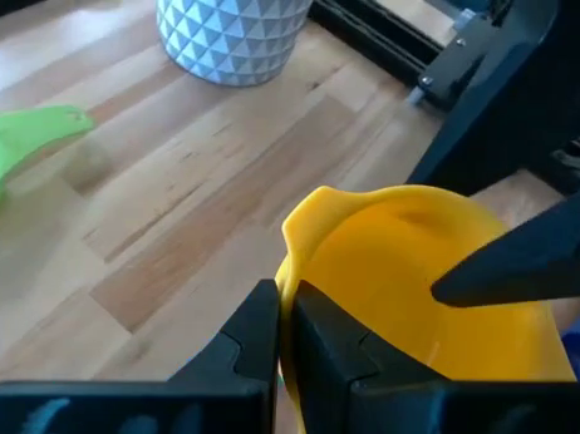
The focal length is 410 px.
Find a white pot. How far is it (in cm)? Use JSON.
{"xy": [226, 30], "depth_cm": 31.9}
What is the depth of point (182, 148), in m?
0.32
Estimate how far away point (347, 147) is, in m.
0.37
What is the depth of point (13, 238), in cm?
25.4
